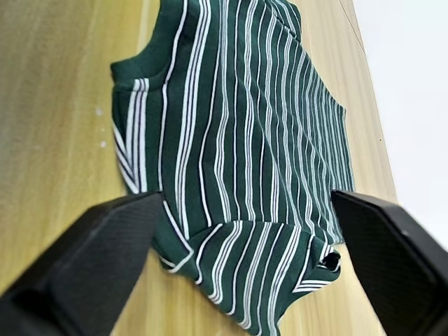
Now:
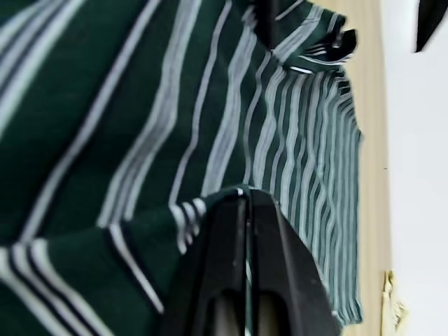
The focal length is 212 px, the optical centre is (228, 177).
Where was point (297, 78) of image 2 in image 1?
[281, 73]
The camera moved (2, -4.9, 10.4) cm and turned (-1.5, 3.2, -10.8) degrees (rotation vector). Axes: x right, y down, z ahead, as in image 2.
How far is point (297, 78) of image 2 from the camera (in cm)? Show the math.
In image 1: (281, 73)
Lens distortion: small
Corrected for the turn = (281, 73) rotated by (1.5, -3.2, 10.8) degrees = (288, 78)
Shift in x = 288 - 297 = -9 px, too small to triangulate
Depth ≈ 21.7 cm
